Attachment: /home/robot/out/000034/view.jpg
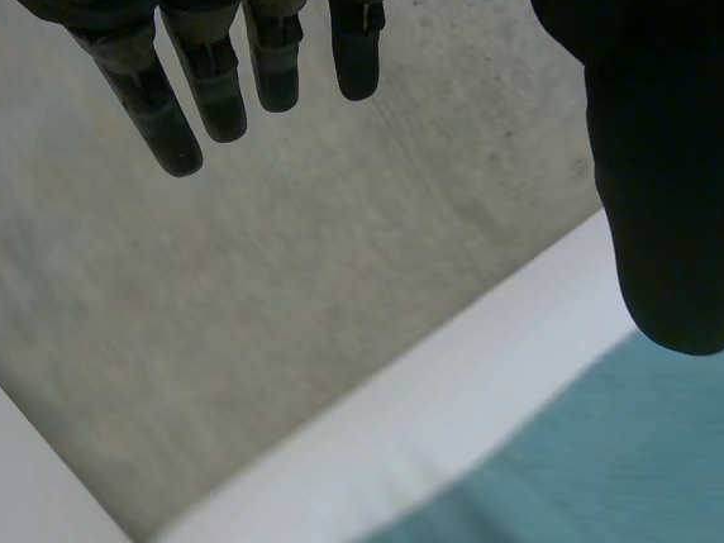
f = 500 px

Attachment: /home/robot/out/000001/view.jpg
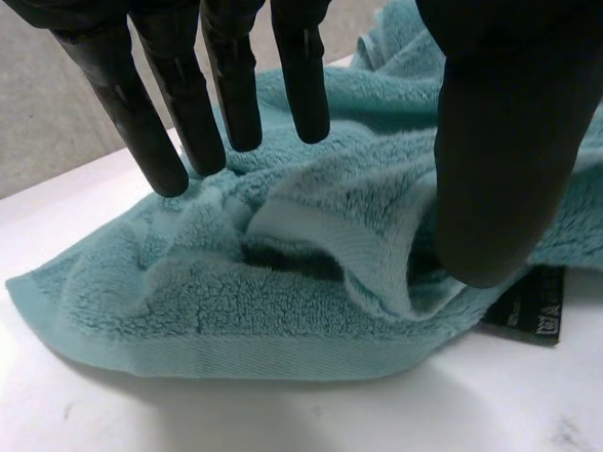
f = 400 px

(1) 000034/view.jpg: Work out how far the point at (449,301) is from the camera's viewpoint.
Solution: The point at (449,301) appears at a camera distance of 0.685 meters.
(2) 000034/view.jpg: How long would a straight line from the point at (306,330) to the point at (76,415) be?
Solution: Measured point to point, the point at (306,330) and the point at (76,415) are 0.291 meters apart.
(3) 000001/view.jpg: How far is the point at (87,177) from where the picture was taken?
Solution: Looking through the camera, the point at (87,177) is about 0.565 meters away.
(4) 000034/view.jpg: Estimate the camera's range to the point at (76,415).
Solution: The point at (76,415) appears at a camera distance of 0.592 meters.
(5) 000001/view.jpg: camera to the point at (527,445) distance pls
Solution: The point at (527,445) appears at a camera distance of 0.183 meters.
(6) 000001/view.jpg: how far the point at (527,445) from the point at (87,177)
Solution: The segment joining the point at (527,445) and the point at (87,177) has a length of 0.583 meters.
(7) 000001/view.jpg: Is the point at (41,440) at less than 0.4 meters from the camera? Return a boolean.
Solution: True
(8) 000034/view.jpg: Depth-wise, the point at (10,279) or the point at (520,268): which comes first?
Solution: Checking the point at (10,279) against the point at (520,268), the one with less depth is the point at (10,279).
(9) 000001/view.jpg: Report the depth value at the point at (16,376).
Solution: From the lens, the point at (16,376) is about 0.272 meters away.
